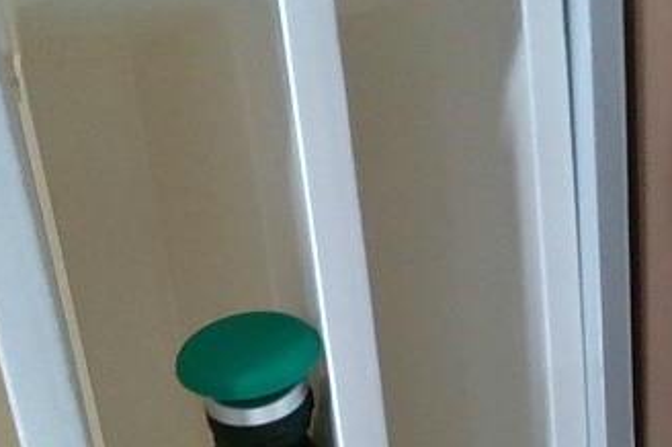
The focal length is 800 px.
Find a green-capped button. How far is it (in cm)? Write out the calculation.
Location: (250, 357)
Edge pixels: (248, 312), (248, 409)
Span in the image = 409 - 312 = 97 px
Actual span ≈ 2.8 cm
Depth = focal length · actual span / span in the image = 800 · 2.8 / 97 = 23.1 cm
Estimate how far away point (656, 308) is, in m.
0.225
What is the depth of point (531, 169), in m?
0.222
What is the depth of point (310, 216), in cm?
18.8
